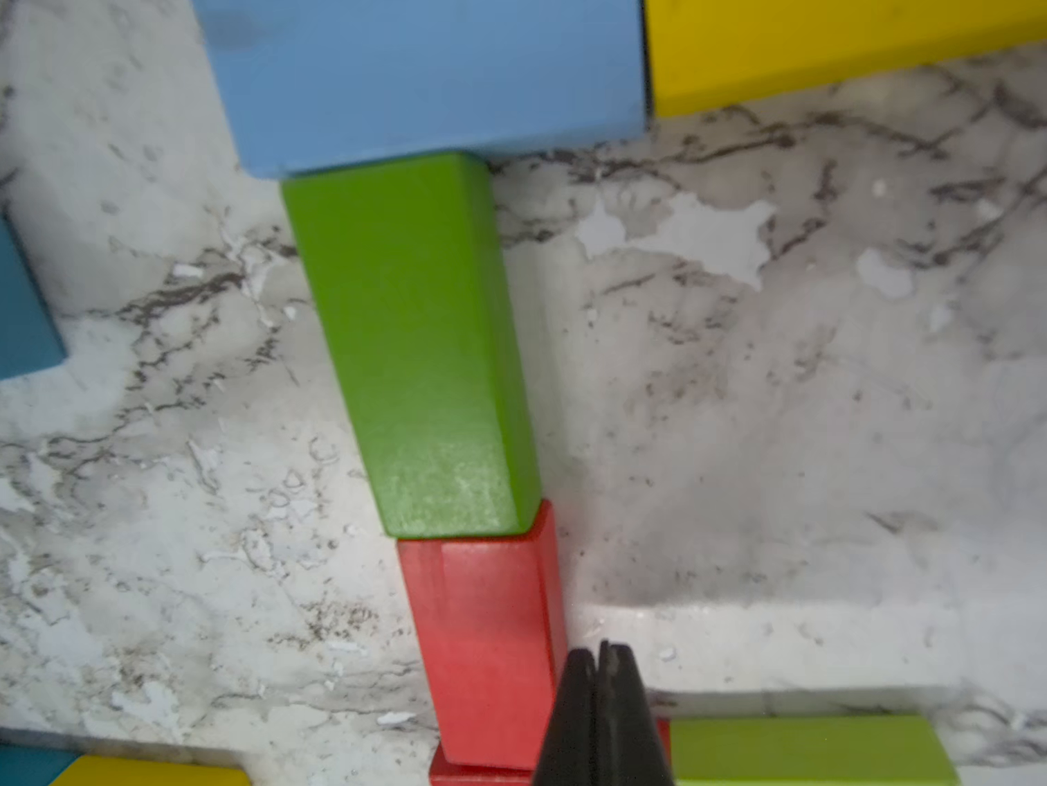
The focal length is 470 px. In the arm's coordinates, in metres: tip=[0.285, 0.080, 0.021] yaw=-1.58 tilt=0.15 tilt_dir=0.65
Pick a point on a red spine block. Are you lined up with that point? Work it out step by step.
Red spine block: pixel (487, 633)
Where the gripper would land: (596, 616)
Offset right in the picture ≈ -0.022 m
Offset up in the picture ≈ 0.008 m, after correcting for the viewing angle (in raw pixels, the point is below the landing spot)
Picture right, in the arm's axes = (cos(yaw), sin(yaw)) = (cos(-1.58), sin(-1.58)) = (-0.009, -1.000)
Picture up, in the arm's axes = (-sin(yaw), cos(yaw)) = (1.000, -0.009)
Move = offset right × picture right + offset up × picture up = -0.022 × (-0.009, -1.000) + 0.008 × (1.000, -0.009) = (0.008, 0.022) m
New position = tip + move = (0.285, 0.080) + (0.008, 0.022) = (0.293, 0.102) m
Length of the move = √(0.008² + 0.022²) = 0.023 m
Lined up (within 0.02 m)? 0.023 ≥ 0.02, so no
